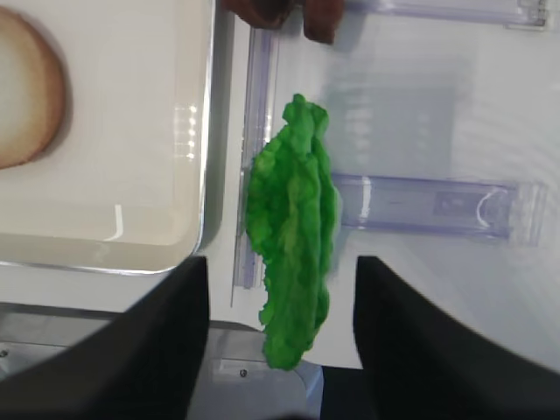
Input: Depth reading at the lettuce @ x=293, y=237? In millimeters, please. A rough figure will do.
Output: 169
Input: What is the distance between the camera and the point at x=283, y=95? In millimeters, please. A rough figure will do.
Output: 252
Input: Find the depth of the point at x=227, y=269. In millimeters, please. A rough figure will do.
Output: 273
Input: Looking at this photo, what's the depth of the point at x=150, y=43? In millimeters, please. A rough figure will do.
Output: 246
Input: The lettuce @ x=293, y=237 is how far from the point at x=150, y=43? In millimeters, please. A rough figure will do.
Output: 152
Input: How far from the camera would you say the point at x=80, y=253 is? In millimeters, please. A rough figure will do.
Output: 258
